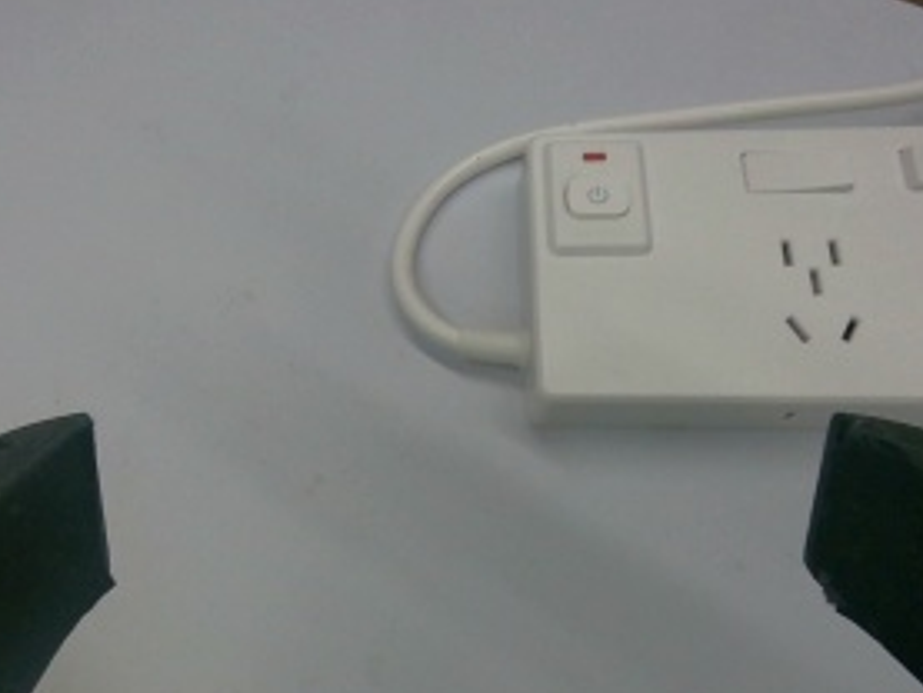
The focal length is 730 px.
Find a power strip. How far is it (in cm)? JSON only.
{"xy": [784, 274], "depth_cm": 20.0}
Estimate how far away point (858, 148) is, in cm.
21.0
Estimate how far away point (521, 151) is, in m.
0.246
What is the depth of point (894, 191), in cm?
20.5
